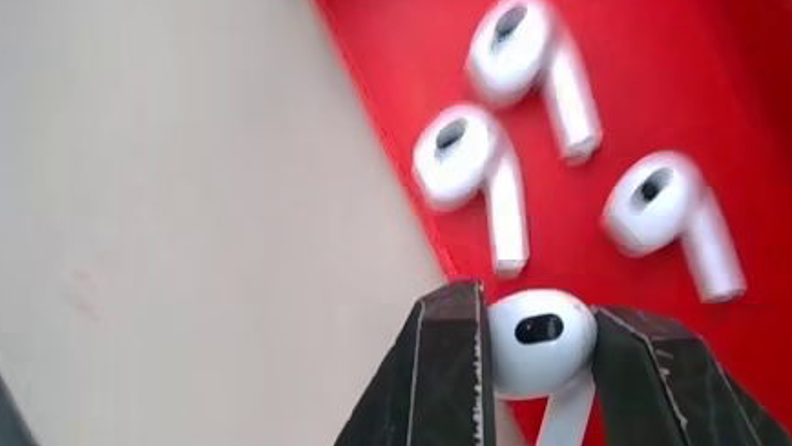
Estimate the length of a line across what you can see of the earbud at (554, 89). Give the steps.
Physical span ≈ 2.9 cm
Endpoints: (483, 18), (601, 136)
Apparent span = √((601 − 483)² + (136 − 18)²) = 167 px
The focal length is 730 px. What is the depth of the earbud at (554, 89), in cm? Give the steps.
Distance from the camera = focal length × physical span ÷ apparent span = 730 × 2.9 ÷ 167 = 12.7 cm
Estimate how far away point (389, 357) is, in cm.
7.9
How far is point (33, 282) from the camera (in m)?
0.13
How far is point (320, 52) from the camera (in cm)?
13.6
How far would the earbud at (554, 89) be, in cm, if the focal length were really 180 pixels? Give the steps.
Distance from the camera = focal length × physical span ÷ apparent span = 180 × 2.9 ÷ 167 = 3.1 cm
